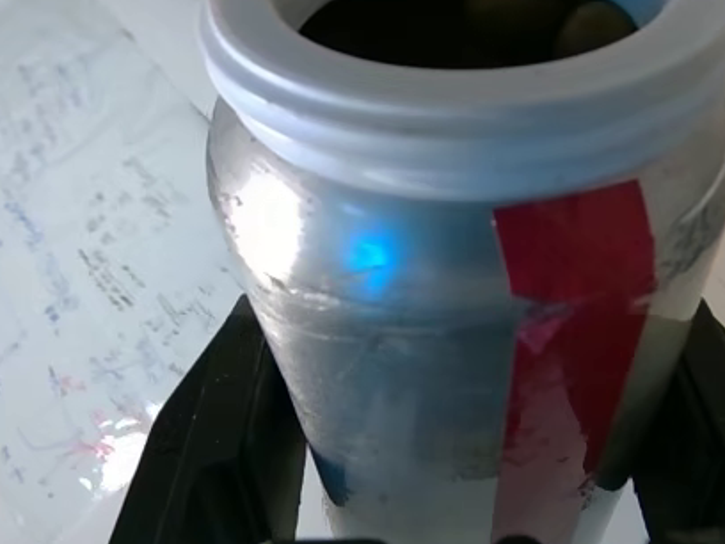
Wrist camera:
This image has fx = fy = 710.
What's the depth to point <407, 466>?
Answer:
7.8 cm.
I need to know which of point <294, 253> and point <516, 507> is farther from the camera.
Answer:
Point <516, 507>.
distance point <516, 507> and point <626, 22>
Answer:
5.6 cm.
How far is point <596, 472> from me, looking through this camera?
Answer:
8.2 cm.
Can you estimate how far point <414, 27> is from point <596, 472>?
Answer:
5.6 cm.
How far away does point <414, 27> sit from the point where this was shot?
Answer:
8.0 cm.
